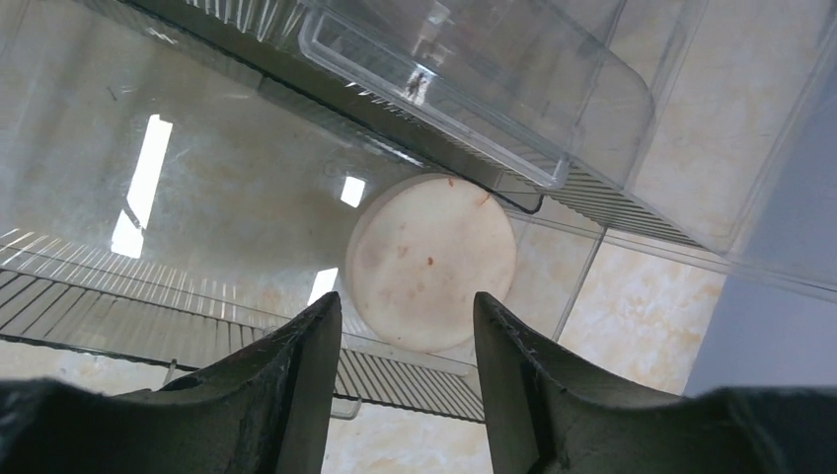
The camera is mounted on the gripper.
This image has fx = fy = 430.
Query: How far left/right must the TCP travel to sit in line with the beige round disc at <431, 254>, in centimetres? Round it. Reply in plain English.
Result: Measured sideways from the fingers, the position of the beige round disc at <431, 254> is 1 centimetre to the right.
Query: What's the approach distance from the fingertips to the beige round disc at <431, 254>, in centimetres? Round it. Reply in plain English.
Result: The approach depth from the fingertips to the beige round disc at <431, 254> is about 4 centimetres.
